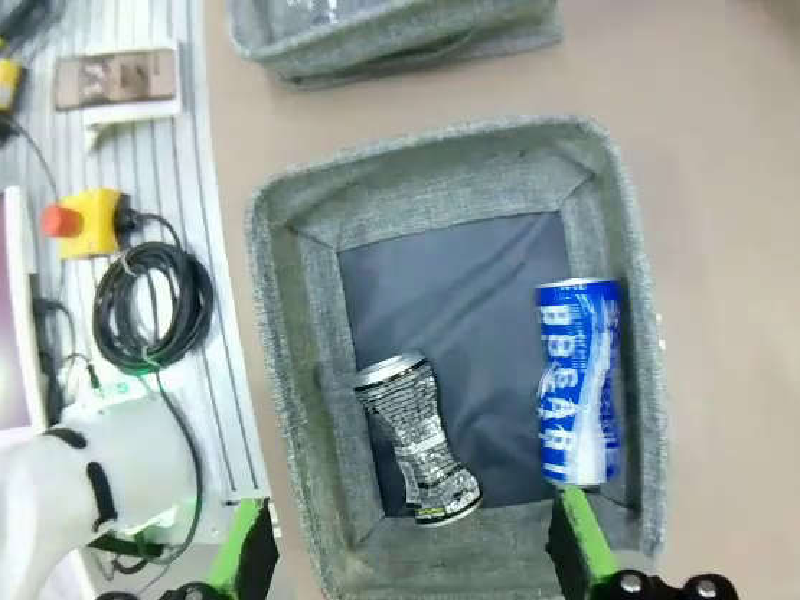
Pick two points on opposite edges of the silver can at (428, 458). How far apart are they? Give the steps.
Real size: about 11.7 cm
Opposite edges: (384, 360), (456, 519)
Apparent size = sqrt((456 - 384)^2 + (519 - 360)^2) = 175 px
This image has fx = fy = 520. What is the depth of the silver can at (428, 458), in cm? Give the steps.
Distance from the camera = focal length * real size / apparent size = 520 * 11.7 / 175 = 34.8 cm
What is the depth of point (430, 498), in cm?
33.1
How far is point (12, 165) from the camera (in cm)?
58.3
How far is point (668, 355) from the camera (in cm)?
33.4
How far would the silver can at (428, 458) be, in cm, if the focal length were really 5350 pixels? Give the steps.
Distance from the camera = focal length * real size / apparent size = 5350 * 11.7 / 175 = 357.7 cm
